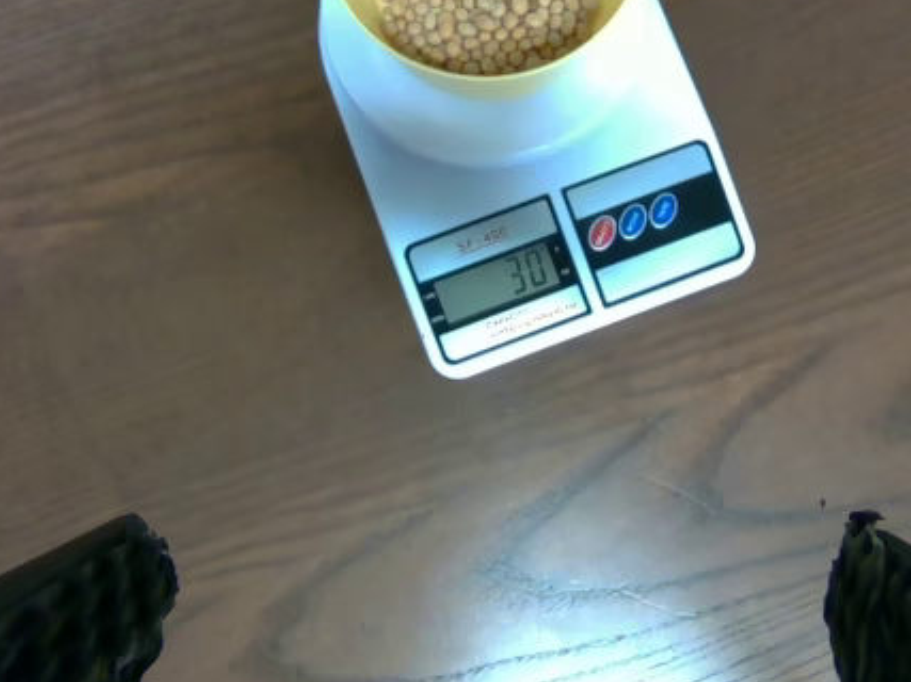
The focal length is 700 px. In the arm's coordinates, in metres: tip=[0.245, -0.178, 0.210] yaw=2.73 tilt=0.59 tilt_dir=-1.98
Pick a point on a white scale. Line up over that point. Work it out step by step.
White scale: at (555, 197)
Spot straight below the gripper: (504, 465)
Error right in the picture ≈ 0.021 m
Error up in the picture ≈ 0.117 m
Picture right, in the arm's axes = (cos(yaw), sin(yaw)) = (cos(2.73), sin(2.73)) = (-0.916, 0.400)
Picture up, in the arm's axes = (-sin(yaw), cos(yaw)) = (-0.400, -0.916)
Move = error right · picture right + error up · picture up = 0.021 · (-0.916, 0.400) + 0.117 · (-0.400, -0.916) = (-0.066, -0.099) m
New position = tip + move = (0.245, -0.178) + (-0.066, -0.099) = (0.179, -0.277) m
Length of the move = √((-0.066)² + (-0.099)²) = 0.119 m
Lined up to begin with (within 0.02 m)? 0.119 ≥ 0.02, so no
